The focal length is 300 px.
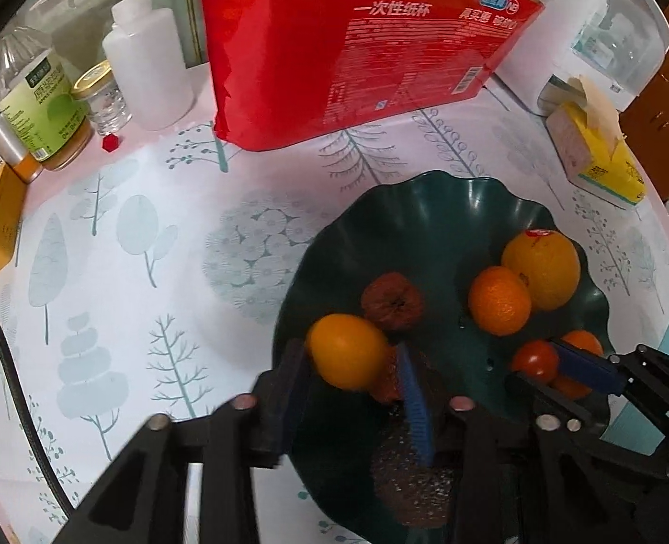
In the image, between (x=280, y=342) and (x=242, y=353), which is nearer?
(x=280, y=342)

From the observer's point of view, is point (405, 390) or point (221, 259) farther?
point (221, 259)

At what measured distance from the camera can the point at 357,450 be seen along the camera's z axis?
126mm

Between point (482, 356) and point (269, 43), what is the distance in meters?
0.21

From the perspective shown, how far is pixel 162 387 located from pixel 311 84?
0.20 metres

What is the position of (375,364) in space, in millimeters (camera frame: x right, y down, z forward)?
(16, 36, 110)

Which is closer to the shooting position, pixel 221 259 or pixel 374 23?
pixel 374 23

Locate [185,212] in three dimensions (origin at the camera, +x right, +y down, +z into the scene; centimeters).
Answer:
(-10.2, -4.0, 18.0)

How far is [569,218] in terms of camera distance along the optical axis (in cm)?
21.4

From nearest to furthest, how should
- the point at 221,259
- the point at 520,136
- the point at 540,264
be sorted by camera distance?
the point at 540,264, the point at 221,259, the point at 520,136

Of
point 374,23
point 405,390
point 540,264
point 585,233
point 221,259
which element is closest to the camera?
point 405,390

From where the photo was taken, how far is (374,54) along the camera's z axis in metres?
0.14

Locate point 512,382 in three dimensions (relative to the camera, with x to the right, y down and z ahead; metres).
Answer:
(0.092, 0.058, 0.125)

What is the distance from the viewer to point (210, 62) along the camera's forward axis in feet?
0.40

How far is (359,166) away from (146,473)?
211 millimetres

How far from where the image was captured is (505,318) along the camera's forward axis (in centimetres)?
13.6

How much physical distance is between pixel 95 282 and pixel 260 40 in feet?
0.60

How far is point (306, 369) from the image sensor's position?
0.340 ft

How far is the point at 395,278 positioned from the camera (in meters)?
0.14

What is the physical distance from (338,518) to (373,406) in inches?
2.45

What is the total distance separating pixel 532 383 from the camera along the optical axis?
11.3 centimetres

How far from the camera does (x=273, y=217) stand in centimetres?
18.4

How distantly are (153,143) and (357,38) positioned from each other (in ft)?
0.61
